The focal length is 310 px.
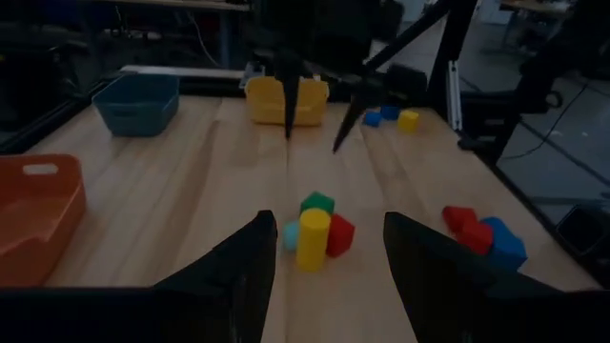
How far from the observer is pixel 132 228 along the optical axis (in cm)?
34.2

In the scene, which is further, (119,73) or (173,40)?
(173,40)

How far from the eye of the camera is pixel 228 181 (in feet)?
1.40

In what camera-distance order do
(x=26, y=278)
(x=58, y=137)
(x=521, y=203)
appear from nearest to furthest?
(x=26, y=278), (x=521, y=203), (x=58, y=137)

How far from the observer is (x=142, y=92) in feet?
1.92

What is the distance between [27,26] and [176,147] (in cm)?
346.0

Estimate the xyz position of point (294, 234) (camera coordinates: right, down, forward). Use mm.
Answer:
(-13, 64, 329)

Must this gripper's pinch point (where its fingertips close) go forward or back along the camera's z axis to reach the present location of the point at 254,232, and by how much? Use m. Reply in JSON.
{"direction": "back", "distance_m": 0.023}

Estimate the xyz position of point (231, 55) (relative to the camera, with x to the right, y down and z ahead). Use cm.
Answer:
(-70.4, -110.1, 284.6)

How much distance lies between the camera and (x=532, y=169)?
212.7cm

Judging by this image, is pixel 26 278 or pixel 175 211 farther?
pixel 175 211

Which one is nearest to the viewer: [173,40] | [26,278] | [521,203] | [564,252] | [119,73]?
[26,278]

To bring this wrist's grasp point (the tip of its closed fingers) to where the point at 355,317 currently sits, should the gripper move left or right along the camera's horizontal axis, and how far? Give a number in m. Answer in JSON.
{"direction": "right", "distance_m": 0.033}

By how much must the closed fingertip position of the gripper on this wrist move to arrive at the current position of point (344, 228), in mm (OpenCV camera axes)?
(29, 37, 213)

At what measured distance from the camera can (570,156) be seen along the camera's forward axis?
7.394 ft

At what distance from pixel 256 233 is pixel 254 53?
0.929ft

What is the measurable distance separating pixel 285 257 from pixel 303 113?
30.7 cm

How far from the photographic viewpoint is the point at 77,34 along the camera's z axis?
9.310ft

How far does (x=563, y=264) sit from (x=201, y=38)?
321.6 centimetres

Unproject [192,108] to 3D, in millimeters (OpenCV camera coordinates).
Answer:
(-227, -132, 608)

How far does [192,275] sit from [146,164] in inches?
17.17

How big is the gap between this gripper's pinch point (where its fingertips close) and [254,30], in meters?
0.25

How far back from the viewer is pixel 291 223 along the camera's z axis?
13.46 inches

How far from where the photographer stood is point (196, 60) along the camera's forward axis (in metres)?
2.98

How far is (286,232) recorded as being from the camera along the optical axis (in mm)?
331

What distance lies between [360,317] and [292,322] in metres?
0.06

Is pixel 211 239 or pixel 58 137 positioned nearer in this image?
pixel 211 239
